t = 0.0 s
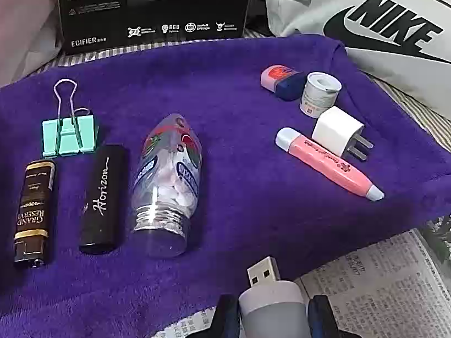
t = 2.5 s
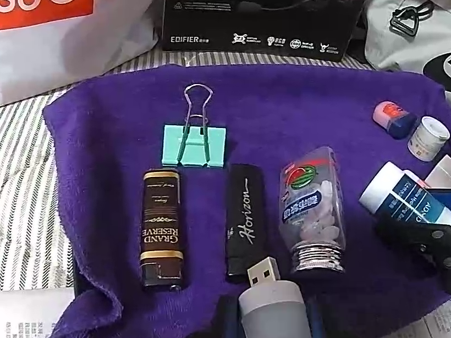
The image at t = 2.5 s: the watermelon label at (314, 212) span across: 0.036m
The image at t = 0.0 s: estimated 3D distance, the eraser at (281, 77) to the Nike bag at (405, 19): 0.155m
